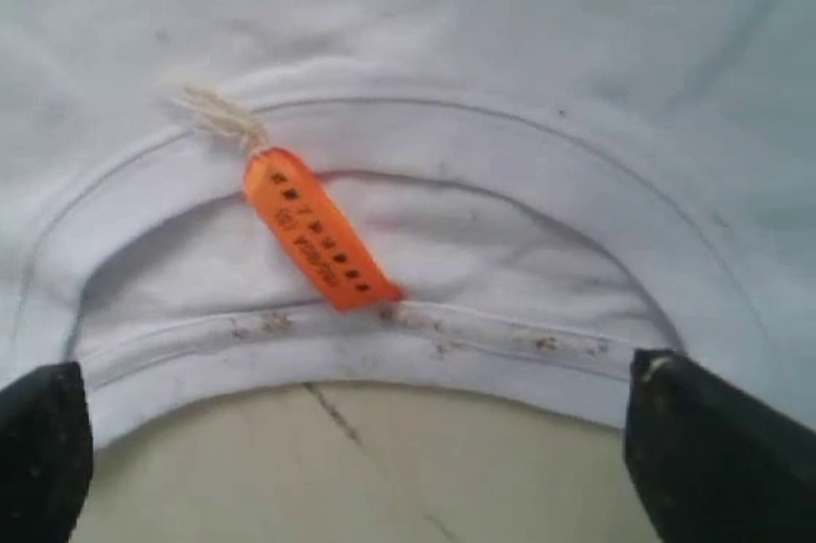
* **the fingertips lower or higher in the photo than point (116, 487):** Higher.
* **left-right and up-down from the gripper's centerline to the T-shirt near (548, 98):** Right 4.1 cm, up 4.2 cm.
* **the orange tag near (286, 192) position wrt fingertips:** Left 1.5 cm, up 2.2 cm, forward 4.8 cm.
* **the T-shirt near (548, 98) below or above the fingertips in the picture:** Above.
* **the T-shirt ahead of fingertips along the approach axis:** 5.0 cm.
